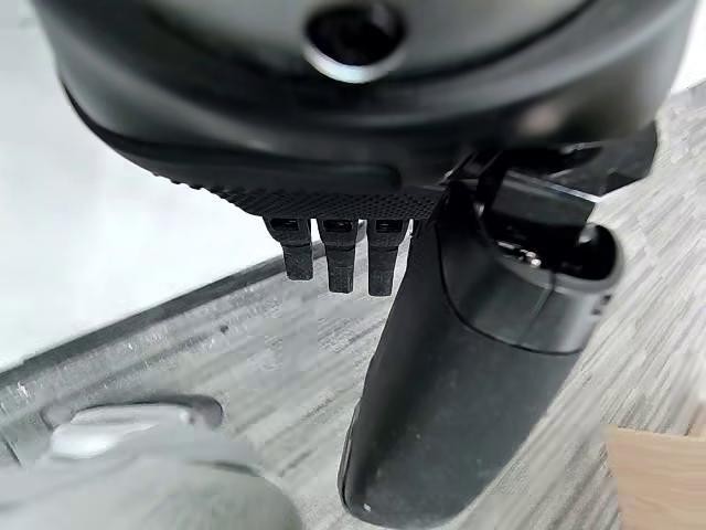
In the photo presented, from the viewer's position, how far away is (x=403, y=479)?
0.073 metres

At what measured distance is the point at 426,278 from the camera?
61mm

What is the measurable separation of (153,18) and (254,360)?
60.6 cm

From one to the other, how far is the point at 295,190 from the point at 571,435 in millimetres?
1121

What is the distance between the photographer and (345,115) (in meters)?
0.052

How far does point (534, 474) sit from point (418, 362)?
0.985m

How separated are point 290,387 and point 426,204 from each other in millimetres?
596

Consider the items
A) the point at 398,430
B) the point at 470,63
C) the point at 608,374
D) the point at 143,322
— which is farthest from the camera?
the point at 608,374

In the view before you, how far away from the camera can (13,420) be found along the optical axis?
45.9cm

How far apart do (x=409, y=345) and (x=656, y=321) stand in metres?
1.603

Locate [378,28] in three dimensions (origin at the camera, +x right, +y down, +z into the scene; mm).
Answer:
(1, -33, 44)

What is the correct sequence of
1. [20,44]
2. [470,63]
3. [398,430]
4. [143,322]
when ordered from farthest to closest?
1. [143,322]
2. [20,44]
3. [398,430]
4. [470,63]

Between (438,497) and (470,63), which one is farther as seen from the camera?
(438,497)

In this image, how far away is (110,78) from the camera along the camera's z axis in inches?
1.93

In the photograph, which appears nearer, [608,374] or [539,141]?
[539,141]

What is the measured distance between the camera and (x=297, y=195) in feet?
0.246

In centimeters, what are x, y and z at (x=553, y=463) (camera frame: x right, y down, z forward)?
(47.6, 47.7, 87.2)

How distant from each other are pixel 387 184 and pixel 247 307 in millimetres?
588

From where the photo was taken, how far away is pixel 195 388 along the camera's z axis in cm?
55.0

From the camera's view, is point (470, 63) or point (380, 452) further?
point (380, 452)

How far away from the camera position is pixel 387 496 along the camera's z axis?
7.6cm

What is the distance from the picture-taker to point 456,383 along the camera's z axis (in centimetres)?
6.1

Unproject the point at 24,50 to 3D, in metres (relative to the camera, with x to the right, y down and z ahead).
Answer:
(-0.216, -0.143, 0.201)
